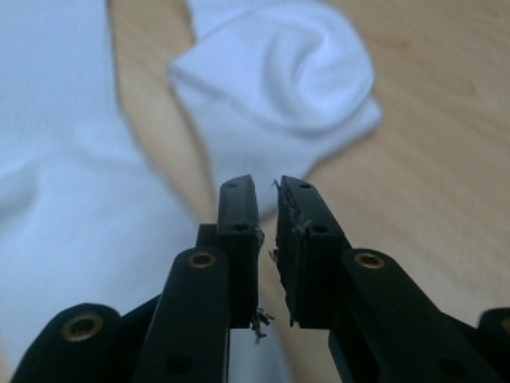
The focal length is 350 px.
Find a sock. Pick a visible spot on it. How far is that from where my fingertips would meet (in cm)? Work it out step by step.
Where the fingertips would meet: pixel (257, 211), depth ≈ 11.2 cm
Sock: pixel (271, 77), depth ≈ 15.7 cm
Ahead = object depth - fingertip depth = 15.7 - 11.2 = 4.5 cm
Right of the fingertips ≈ 1.0 cm
Down from the fingertips ≈ -5.8 cm
Straight-line distance = √(ahead² + right² + down²) = √(4.5² + 1.0² + (-5.8)²) = 7.4 cm
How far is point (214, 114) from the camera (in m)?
0.156
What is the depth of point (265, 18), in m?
0.169
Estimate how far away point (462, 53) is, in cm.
19.2
